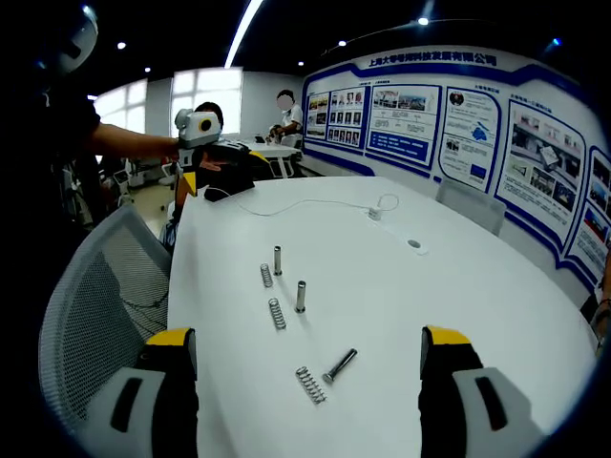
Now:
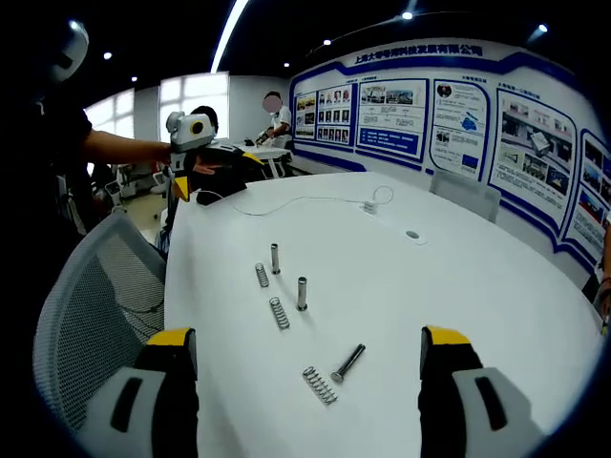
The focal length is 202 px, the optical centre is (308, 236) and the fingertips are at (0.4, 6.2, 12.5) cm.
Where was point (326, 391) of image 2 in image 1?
[316, 391]
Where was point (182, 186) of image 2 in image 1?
[190, 181]
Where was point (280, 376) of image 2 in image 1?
[275, 375]
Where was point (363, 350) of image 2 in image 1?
[355, 354]
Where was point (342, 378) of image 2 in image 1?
[332, 380]
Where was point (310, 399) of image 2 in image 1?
[301, 398]
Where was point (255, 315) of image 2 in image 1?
[255, 315]
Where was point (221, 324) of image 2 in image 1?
[222, 322]
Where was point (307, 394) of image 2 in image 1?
[299, 393]
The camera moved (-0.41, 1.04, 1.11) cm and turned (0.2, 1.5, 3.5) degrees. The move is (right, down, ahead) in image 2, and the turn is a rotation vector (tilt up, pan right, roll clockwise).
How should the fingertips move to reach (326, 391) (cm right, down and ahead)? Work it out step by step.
In image 1: (316, 391)
Lens distortion: too large to triangulate
Depth ≈ 17.5 cm
Right of the camera ≈ 1.9 cm
Down from the camera ≈ 17.3 cm
From the fingertips = (right, down, depth) - fingertips = (1.9, 17.3, 17.5) - (0.4, 6.2, 12.5) = (1.5, 11.1, 5.0) cm
Between the fingers? no
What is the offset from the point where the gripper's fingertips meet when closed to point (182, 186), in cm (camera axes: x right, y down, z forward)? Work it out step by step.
In image 1: (190, 181)
Lens distortion: too large to triangulate
Depth ≈ 24.4 cm
Right of the camera ≈ -18.2 cm
Down from the camera ≈ -7.2 cm
From the fingertips = (right, down, depth) - fingertips = (-18.2, -7.2, 24.4) - (0.4, 6.2, 12.5) = (-18.6, -13.4, 11.9) cm
Between the fingers? no
